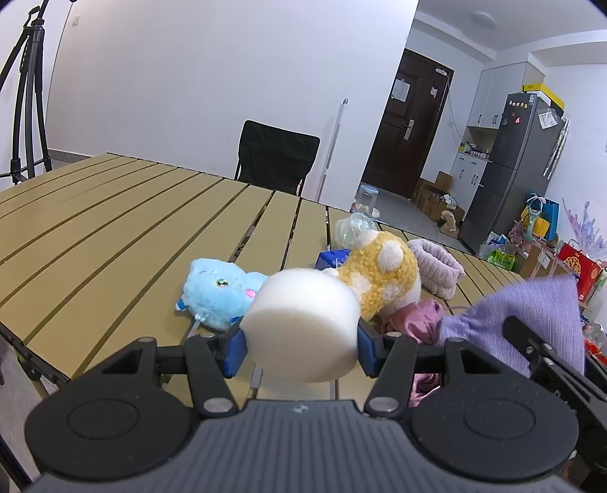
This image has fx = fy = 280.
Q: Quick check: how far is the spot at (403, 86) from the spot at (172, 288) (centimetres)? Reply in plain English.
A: The Euclidean distance from the spot at (403, 86) to the spot at (172, 288) measures 421.4 cm.
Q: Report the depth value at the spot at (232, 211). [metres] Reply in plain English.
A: Looking through the camera, the spot at (232, 211) is about 0.448 m away.
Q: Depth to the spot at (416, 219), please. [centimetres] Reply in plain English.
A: The range from the camera to the spot at (416, 219) is 309.3 cm.
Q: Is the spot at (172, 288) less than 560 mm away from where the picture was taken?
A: Yes
